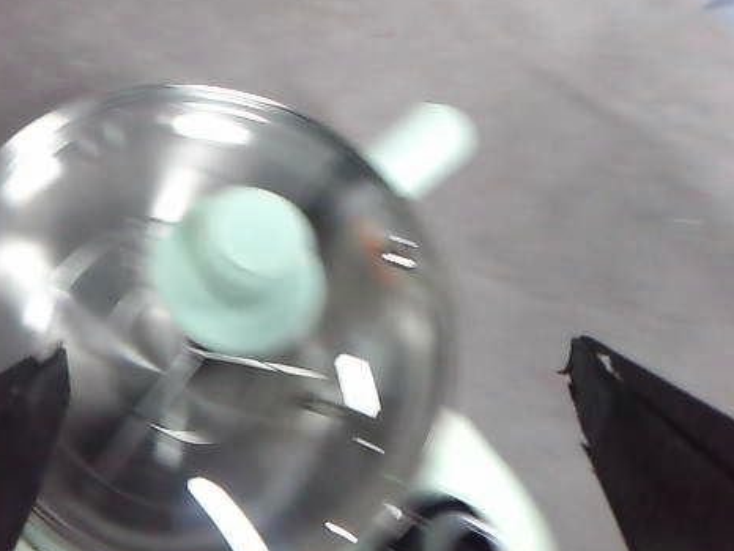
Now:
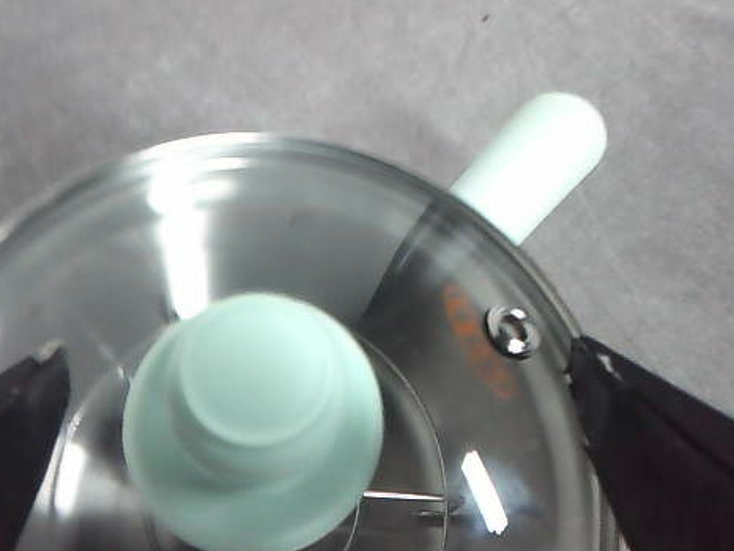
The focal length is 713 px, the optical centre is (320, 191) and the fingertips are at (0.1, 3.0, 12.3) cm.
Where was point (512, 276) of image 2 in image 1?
[405, 220]
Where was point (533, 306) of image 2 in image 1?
[419, 242]
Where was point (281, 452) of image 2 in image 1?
[273, 285]
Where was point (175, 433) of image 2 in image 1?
[197, 271]
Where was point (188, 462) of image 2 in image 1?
[200, 291]
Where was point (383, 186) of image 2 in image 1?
[319, 146]
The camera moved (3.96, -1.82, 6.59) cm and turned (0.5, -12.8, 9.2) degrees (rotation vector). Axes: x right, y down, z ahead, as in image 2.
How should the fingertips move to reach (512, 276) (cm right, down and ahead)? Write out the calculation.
In image 1: (405, 220)
Lens distortion: small
With the camera's turn undone = (405, 220) rotated by (-0.5, 12.8, -9.2) degrees = (578, 200)
Shift in y = 200 − 276 = -76 px
Pixels from centre = 200 − 191 = 9 px
Depth = (focal length × move down − pixels from centre × move ahead) / shift = (713 × (-1.82) − 9 × 6.59) / (-76) = (-1297.66 − 59.31) / (-76) = -1356.97 / (-76) = 17.9 cm
Right of the camera = (x − centre x) × depth / focal length = (512 − 320) × 17.9 / 713 = 4.8 cm
Down from the camera = (y − centre y) × depth / focal length = (276 − 191) × 17.9 / 713 = 2.1 cm
From the fingertips = (right, down, depth) − fingertips = (4.8, 2.1, 17.9) − (0.1, 3.0, 12.3) = (4.7, -0.9, 5.6) cm
Is that point where the fingertips would close? no
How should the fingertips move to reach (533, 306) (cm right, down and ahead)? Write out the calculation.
In image 1: (419, 242)
Lens distortion: small
With the camera's turn undone = (419, 242) rotated by (-0.5, 12.8, -9.2) degrees = (597, 221)
Shift in y = 221 − 306 = -85 px
Pixels from centre = 221 − 191 = 30 px
Depth = (focal length × move down − pixels from centre × move ahead) / shift = (713 × (-1.82) − 30 × 6.59) / (-85) = (-1297.66 − 197.7) / (-85) = -1495.36 / (-85) = 17.6 cm
Right of the camera = (x − centre x) × depth / focal length = (533 − 320) × 17.6 / 713 = 5.3 cm
Down from the camera = (y − centre y) × depth / focal length = (306 − 191) × 17.6 / 713 = 2.8 cm
From the fingertips = (right, down, depth) − fingertips = (5.3, 2.8, 17.6) − (0.1, 3.0, 12.3) = (5.2, -0.2, 5.3) cm
Is that point where the fingertips would close? no
